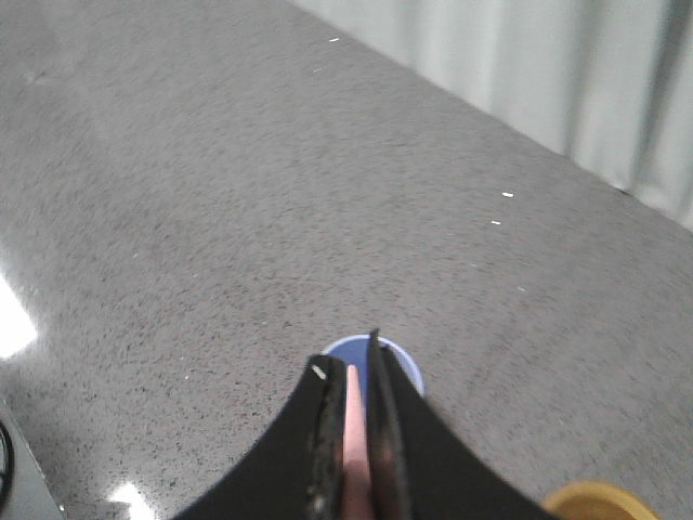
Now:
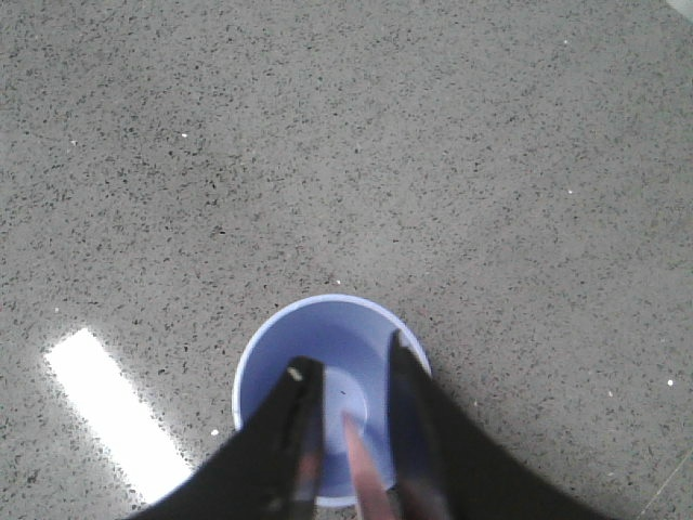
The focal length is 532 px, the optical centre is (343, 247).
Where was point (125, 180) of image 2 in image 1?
[227, 296]
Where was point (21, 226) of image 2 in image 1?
[164, 327]
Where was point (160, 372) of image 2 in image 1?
[253, 414]
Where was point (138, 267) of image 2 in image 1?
[237, 348]
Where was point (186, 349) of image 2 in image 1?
[270, 399]
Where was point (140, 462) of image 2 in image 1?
hidden
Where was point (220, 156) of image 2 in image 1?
[286, 278]
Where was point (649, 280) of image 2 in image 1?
[582, 344]
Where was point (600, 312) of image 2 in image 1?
[549, 367]
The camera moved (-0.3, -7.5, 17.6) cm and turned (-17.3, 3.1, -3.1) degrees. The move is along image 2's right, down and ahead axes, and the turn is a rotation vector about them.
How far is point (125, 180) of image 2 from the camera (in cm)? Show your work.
Same point in image 1: (227, 296)
Lens distortion: small
Without the rotation = (227, 296) rotated by (17.3, -3.1, 3.1) degrees = (195, 126)
Shift in x = 195 − 125 = 70 px
Pixels from centre = 195 − 343 = -148 px
Depth = (focal length × move right − pixels from centre × move ahead) / shift = (532 × (-0.3) − (-148) × 17.6) / 70 = (-159.6 − (-2604.8)) / 70 = 2445.2 / 70 = 34.9 cm
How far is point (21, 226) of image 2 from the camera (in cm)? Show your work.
Same point in image 1: (164, 327)
Lens distortion: small
Without the rotation = (164, 327) rotated by (17.3, -3.1, 3.1) degrees = (131, 154)
Shift in x = 131 − 21 = 110 px
Pixels from centre = 131 − 343 = -212 px
Depth = (focal length × move right − pixels from centre × move ahead) / shift = (532 × (-0.3) − (-212) × 17.6) / 110 = (-159.6 − (-3731.2)) / 110 = 3571.6 / 110 = 32.5 cm
